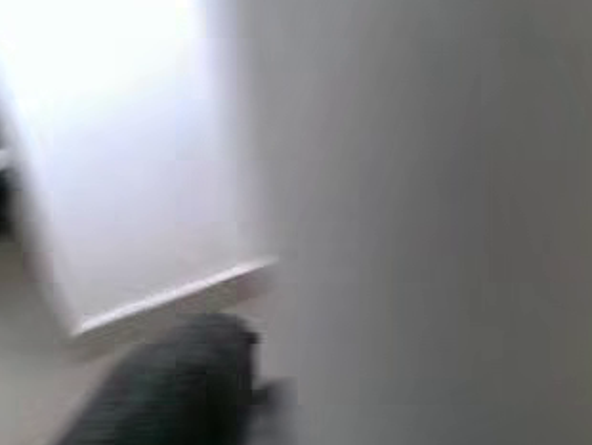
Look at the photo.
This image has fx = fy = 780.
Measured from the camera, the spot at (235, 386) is 84 mm away.
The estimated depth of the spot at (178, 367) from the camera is 77 mm.
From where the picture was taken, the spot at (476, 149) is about 49 mm away.
